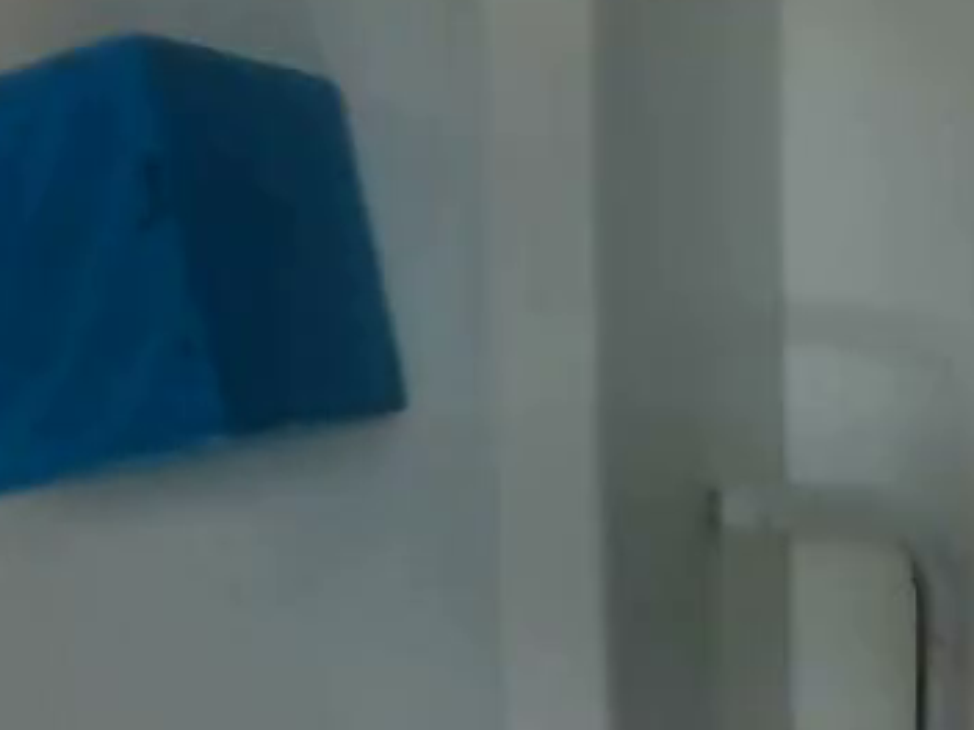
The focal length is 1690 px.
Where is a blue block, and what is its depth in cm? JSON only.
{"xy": [112, 255], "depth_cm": 21.1}
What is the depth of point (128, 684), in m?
0.289
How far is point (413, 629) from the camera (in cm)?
26.6
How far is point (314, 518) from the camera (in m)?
0.270
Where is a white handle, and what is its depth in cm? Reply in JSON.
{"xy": [792, 512], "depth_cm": 23.1}
